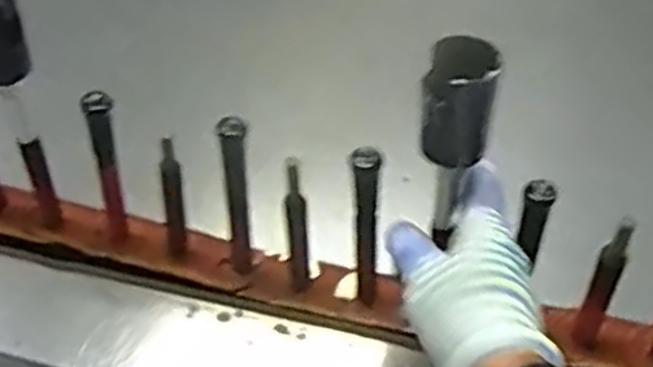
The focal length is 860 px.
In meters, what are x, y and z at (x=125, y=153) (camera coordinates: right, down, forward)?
(-0.285, -0.042, 1.198)

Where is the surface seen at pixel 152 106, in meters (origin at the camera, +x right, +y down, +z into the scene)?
(-0.244, -0.107, 1.189)

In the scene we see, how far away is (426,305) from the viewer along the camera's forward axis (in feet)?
1.524

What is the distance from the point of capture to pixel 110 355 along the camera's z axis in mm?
638

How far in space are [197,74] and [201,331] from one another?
613mm

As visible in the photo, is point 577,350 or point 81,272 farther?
point 81,272

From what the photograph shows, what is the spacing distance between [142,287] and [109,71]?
1.800 ft

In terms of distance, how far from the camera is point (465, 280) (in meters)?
0.459

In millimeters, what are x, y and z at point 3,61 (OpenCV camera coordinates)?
(-208, -78, 538)

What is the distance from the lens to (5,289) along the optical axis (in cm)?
67.9

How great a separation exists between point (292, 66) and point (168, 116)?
0.619ft

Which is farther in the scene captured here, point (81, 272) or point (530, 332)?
point (81, 272)

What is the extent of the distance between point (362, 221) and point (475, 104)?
0.134m

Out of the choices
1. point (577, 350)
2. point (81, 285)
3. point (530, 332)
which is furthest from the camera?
point (81, 285)

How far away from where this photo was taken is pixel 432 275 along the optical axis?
475 mm

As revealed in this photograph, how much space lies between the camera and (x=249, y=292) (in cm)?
65.2

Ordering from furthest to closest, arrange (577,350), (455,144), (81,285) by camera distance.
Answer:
(81,285) > (577,350) > (455,144)

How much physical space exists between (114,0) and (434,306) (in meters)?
0.810

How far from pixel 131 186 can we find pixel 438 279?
2.667 ft

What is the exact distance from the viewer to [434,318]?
0.457 meters

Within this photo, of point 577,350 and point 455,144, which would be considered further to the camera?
point 577,350

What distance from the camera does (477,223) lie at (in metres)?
0.492

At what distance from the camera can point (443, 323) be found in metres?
0.452
